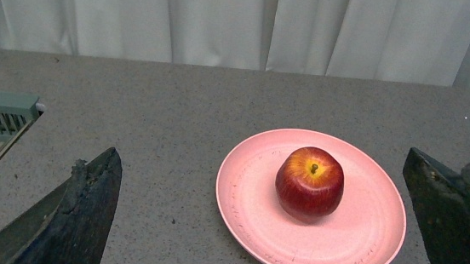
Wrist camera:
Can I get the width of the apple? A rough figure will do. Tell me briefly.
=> For the apple, the width is 3 inches.
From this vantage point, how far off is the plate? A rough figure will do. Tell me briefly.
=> The plate is at a depth of 15 inches.
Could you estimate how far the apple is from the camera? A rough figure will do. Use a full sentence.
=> The camera's distance to the apple comes out to 15 inches.
